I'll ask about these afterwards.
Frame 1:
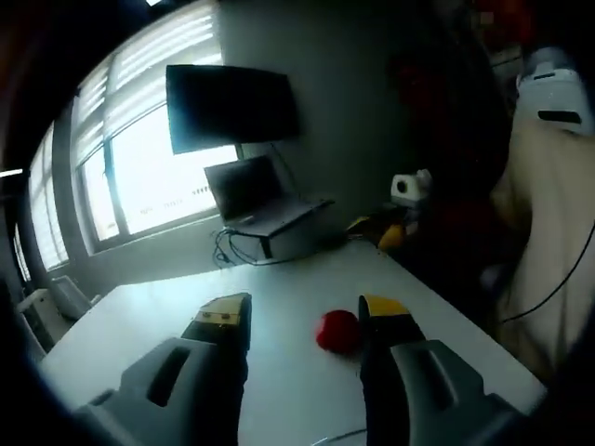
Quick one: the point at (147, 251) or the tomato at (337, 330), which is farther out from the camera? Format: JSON {"answer": "point at (147, 251)"}
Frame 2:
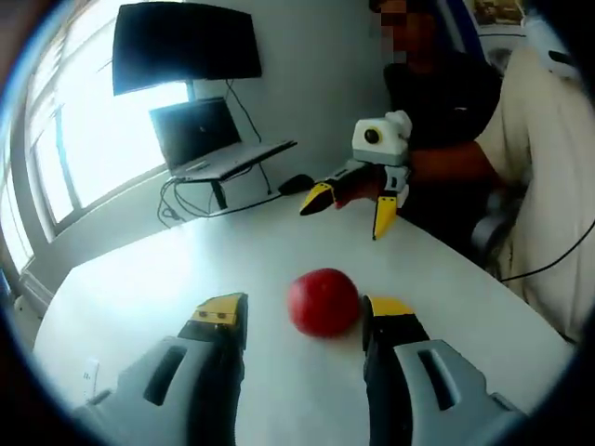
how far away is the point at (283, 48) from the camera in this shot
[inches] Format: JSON {"answer_in": 26.9}
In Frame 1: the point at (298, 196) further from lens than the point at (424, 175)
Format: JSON {"answer": true}
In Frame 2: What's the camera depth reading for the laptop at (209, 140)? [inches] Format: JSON {"answer_in": 24.3}
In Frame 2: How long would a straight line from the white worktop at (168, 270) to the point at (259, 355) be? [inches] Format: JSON {"answer_in": 10.7}
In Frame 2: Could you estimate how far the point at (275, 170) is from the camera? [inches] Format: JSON {"answer_in": 36.2}
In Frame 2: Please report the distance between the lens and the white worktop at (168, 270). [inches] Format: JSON {"answer_in": 12.0}
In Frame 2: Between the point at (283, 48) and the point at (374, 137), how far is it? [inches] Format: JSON {"answer_in": 32.3}
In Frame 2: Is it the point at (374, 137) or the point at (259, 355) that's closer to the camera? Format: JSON {"answer": "point at (259, 355)"}
